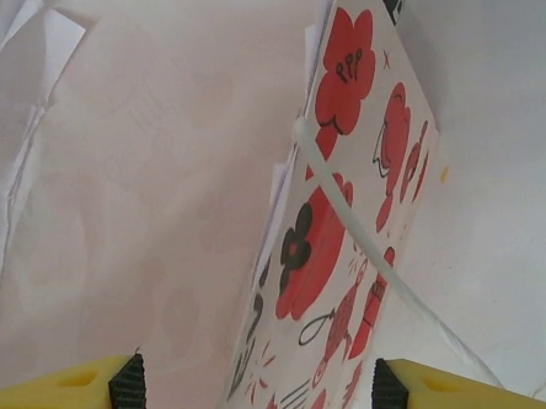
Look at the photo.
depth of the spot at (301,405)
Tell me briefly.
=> 21.0 cm from the camera.
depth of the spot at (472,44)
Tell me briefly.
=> 33.8 cm from the camera.
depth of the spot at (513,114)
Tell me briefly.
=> 32.1 cm from the camera.
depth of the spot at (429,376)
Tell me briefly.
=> 8.2 cm from the camera.
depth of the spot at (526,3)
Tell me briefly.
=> 32.7 cm from the camera.
